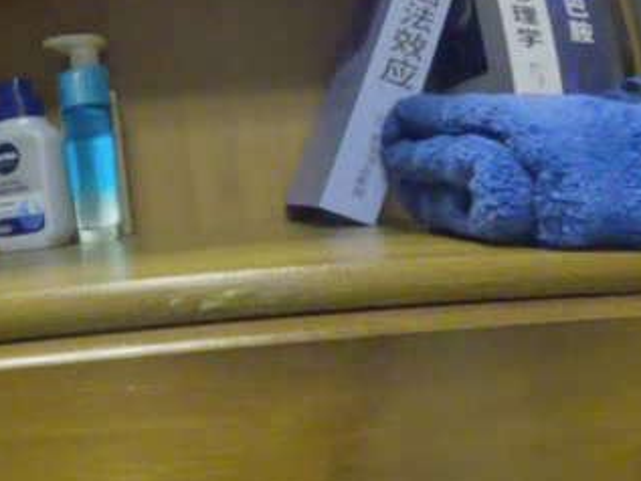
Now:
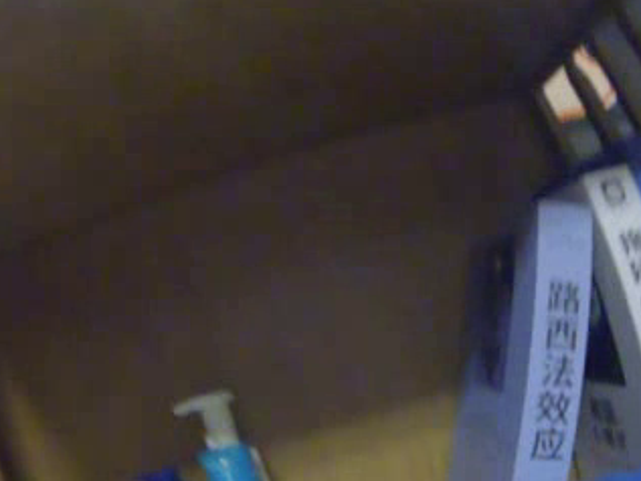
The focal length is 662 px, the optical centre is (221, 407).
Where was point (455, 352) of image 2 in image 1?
[329, 56]
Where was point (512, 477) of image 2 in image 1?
[356, 102]
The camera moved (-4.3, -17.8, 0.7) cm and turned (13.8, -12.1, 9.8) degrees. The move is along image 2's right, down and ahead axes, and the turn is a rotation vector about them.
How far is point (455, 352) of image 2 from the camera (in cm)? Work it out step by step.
In image 1: (329, 56)
Lens distortion: too large to triangulate
Depth ≈ 50.0 cm
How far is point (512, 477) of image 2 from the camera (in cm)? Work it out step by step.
In image 1: (356, 102)
Lens distortion: too large to triangulate
Depth ≈ 34.7 cm
